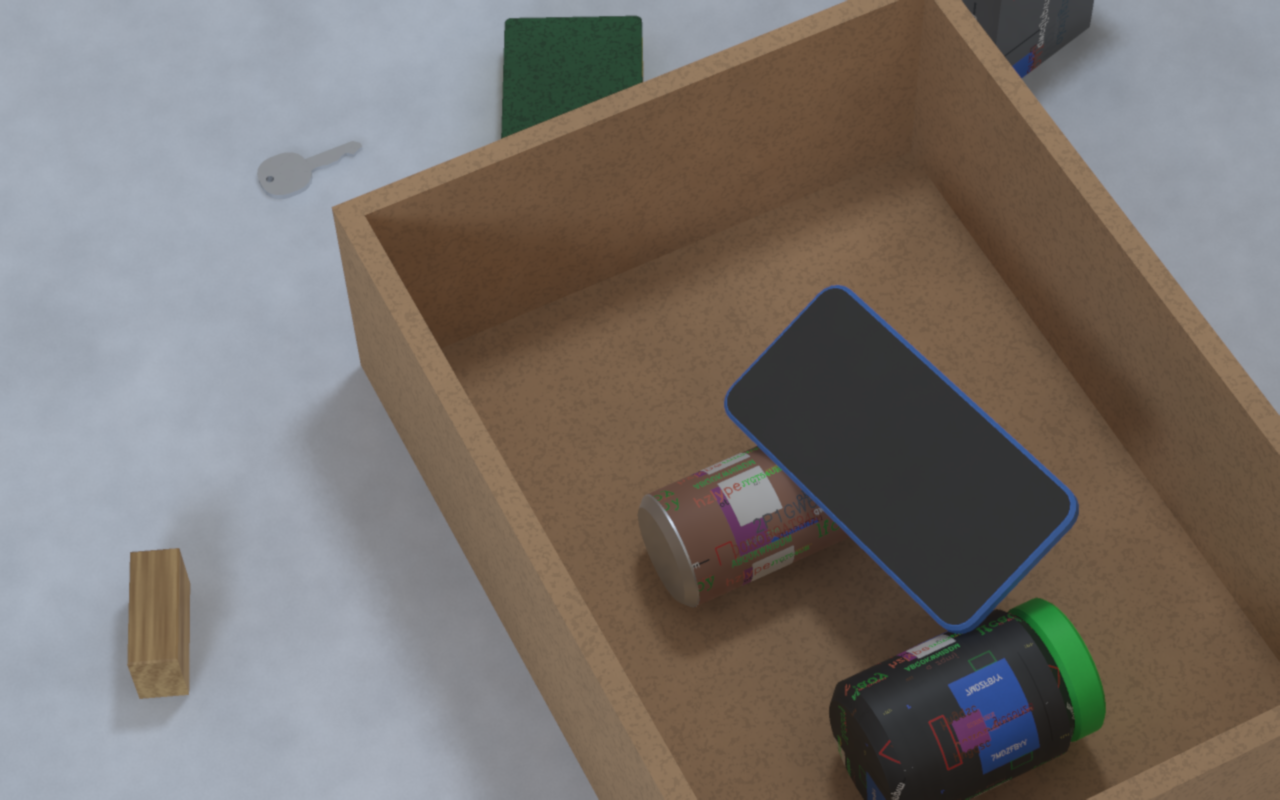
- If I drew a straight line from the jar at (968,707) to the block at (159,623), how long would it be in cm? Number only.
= 35
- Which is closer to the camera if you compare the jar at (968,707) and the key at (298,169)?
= jar
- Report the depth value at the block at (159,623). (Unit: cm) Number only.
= 119
